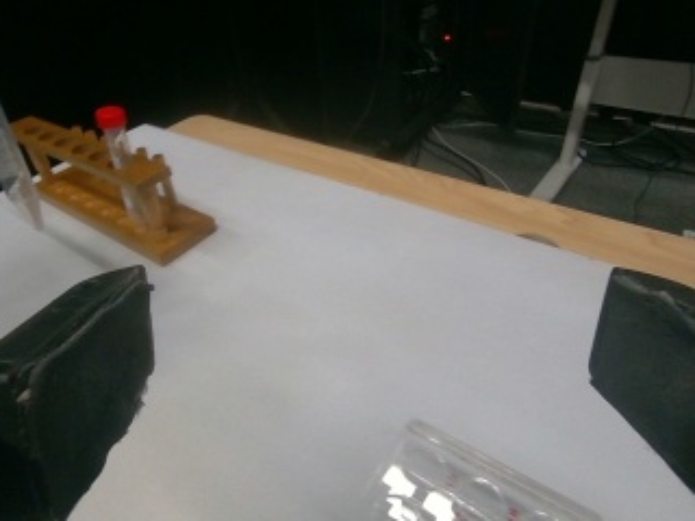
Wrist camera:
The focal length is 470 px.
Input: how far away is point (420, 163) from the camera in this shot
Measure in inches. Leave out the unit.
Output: 70.8
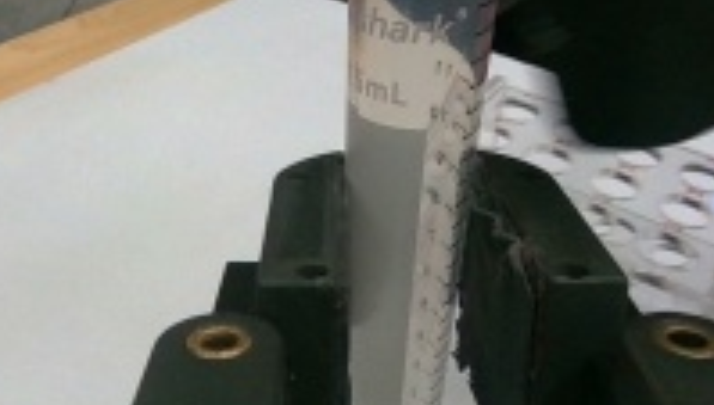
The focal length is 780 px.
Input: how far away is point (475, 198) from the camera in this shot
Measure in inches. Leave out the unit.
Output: 3.5
